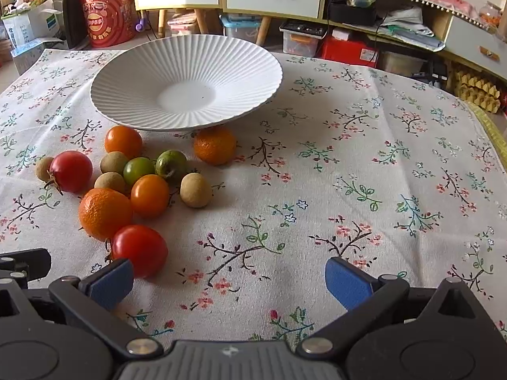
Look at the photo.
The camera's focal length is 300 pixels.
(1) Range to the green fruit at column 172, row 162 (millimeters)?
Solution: 233 mm
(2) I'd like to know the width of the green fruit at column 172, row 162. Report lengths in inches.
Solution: 1.0 in
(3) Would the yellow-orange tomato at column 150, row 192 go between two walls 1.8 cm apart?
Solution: No
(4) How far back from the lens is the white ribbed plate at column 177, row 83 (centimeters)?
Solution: 34.2 cm
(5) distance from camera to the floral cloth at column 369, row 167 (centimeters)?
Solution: 25.7 cm
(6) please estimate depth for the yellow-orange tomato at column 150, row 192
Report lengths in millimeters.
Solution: 217 mm
